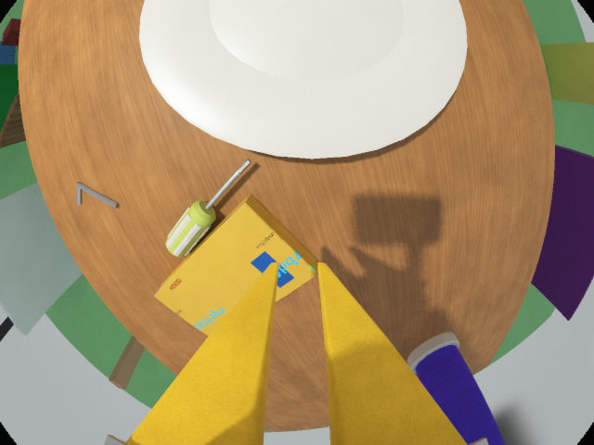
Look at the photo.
Straight-line distance, the screwdriver at pixel (x=198, y=220) to the hex key at pixel (x=94, y=194): 12.9 centimetres.
The box at pixel (x=235, y=266) is at a depth of 16.4 centimetres.
In this photo, of the screwdriver at pixel (x=198, y=220) and the point at (x=86, y=298), the one closer to the camera is the screwdriver at pixel (x=198, y=220).
The estimated distance from the point at (x=435, y=54) to the box at pixel (x=235, y=266) is 22.6 centimetres.
The distance separating the point at (x=378, y=179) and the point at (x=175, y=171) is roughly 15.8 centimetres.
The hex key at pixel (x=94, y=194) sits 15.2 centimetres from the camera.
The distance of the point at (x=462, y=82) from the point at (x=292, y=125) is about 15.6 centimetres.
